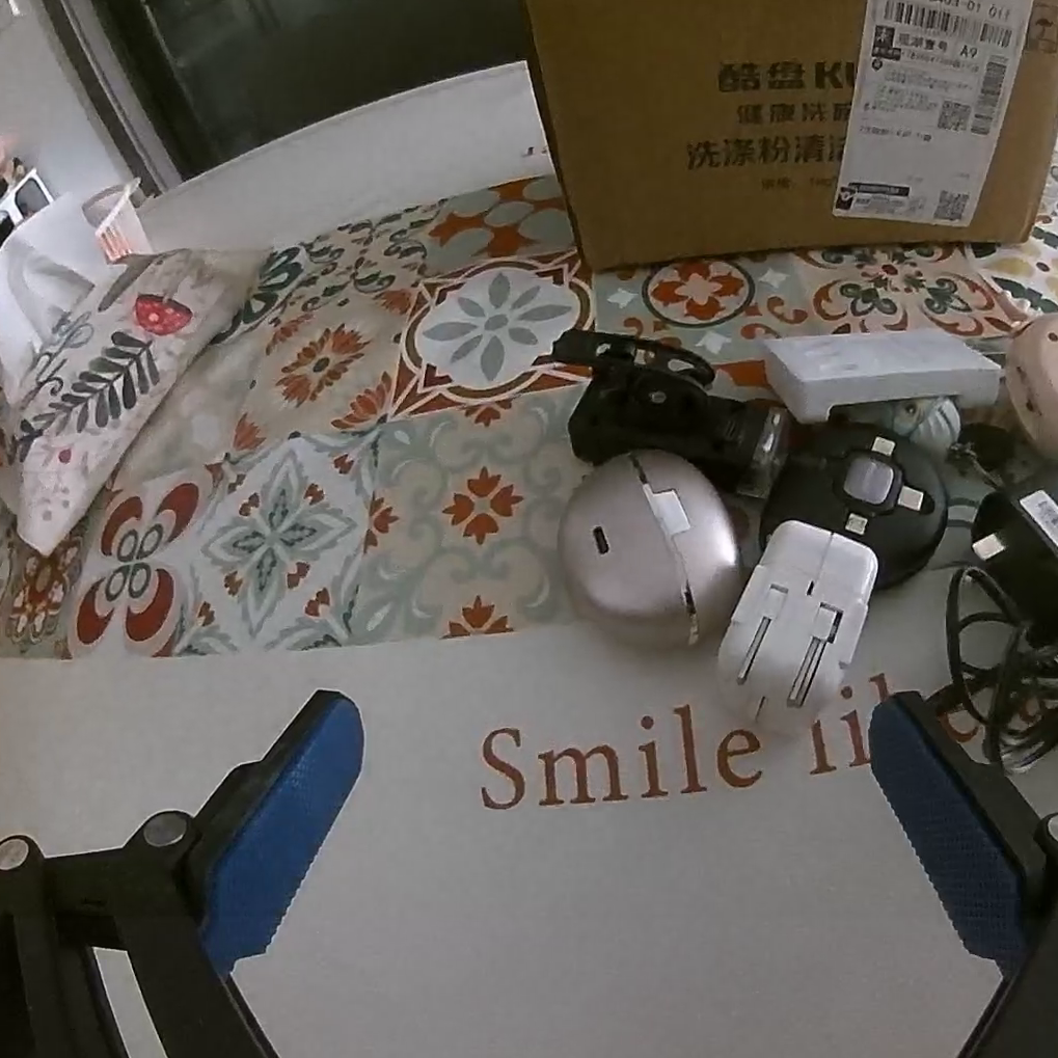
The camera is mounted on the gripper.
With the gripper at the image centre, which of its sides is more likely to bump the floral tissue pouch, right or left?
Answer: left
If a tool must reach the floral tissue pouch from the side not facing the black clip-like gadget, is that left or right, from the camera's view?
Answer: left
